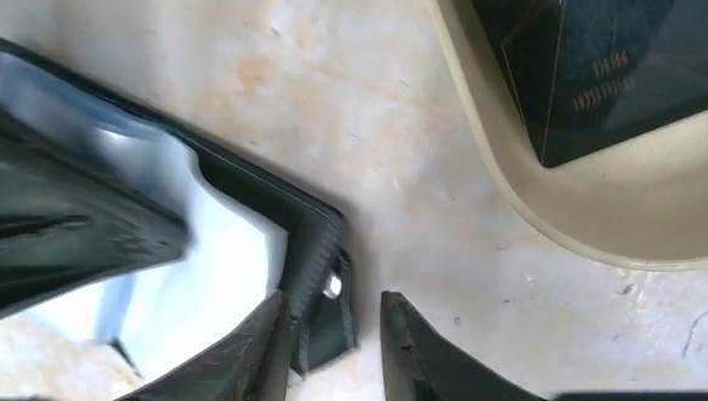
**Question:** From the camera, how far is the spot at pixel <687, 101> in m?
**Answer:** 0.131 meters

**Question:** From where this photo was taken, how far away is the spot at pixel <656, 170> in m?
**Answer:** 0.139 meters

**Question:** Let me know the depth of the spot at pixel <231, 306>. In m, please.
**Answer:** 0.191 meters

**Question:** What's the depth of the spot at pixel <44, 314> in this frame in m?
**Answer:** 0.223 meters

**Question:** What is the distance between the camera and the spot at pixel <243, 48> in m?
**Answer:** 0.176 meters

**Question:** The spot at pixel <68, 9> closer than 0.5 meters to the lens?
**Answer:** yes

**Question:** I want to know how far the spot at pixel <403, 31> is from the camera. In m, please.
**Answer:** 0.158 meters

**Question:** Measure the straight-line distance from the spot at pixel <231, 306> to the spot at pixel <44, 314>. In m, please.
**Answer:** 0.094 meters

